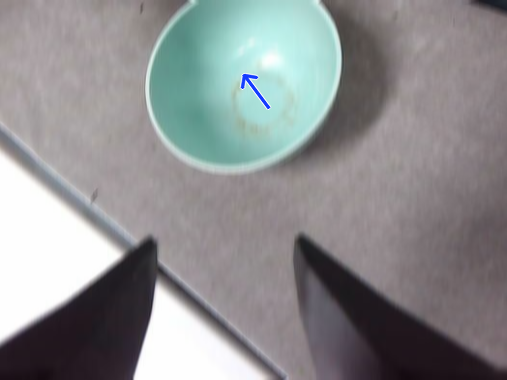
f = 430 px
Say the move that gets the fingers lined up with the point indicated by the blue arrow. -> right 1.4 cm, then up 0.7 cm
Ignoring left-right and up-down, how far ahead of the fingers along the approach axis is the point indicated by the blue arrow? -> about 20.2 cm
